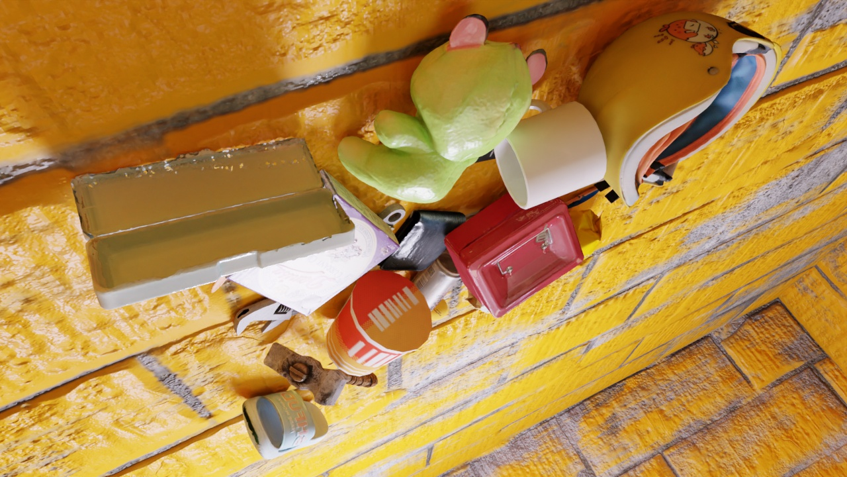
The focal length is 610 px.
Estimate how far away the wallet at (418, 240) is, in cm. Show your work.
Endpoints: (381, 268), (465, 216)
Physical size ≈ 13.3 cm
Apparent size = √((465 - 381)² + (268 - 216)²) = 99 px
Depth = focal length · physical size / apparent size = 610 · 13.3 / 99 = 81.9 cm
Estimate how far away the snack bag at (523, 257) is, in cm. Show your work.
Endpoints: (463, 282), (569, 211)
Physical size ≈ 20.6 cm
Apparent size = √((569 - 463)² + (282 - 211)²) = 128 px
Depth = focal length · physical size / apparent size = 610 · 20.6 / 128 = 98.2 cm
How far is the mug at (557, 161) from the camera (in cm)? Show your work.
Endpoints: (499, 174), (601, 135)
Physical size ≈ 11.9 cm
Apparent size = √((601 - 499)² + (174 - 135)²) = 109 px
Depth = focal length · physical size / apparent size = 610 · 11.9 / 109 = 66.6 cm
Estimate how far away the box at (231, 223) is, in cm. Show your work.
Endpoints: (86, 253), (331, 190)
Physical size ≈ 20.7 cm
Apparent size = √((331 - 86)² + (253 - 190)²) = 253 px
Depth = focal length · physical size / apparent size = 610 · 20.7 / 253 = 49.9 cm
